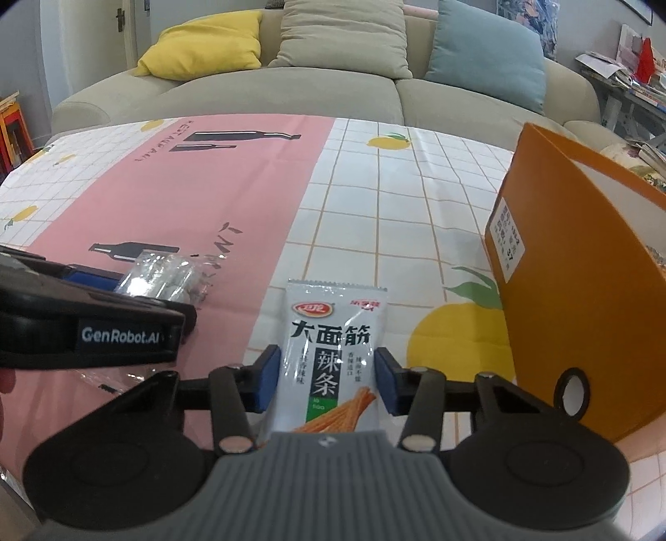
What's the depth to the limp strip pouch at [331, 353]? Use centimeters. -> The depth is 14.2 centimeters.
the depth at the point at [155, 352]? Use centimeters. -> It's roughly 9.2 centimeters from the lens.
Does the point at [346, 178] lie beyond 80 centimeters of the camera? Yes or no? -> no
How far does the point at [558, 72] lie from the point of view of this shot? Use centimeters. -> About 80.7 centimeters.
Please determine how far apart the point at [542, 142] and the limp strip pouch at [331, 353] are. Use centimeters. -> Best guess: 18.5 centimeters.
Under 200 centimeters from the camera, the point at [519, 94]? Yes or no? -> yes
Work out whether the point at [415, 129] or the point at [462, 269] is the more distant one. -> The point at [415, 129], I'd say.
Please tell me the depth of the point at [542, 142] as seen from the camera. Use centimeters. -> Roughly 15.2 centimeters.
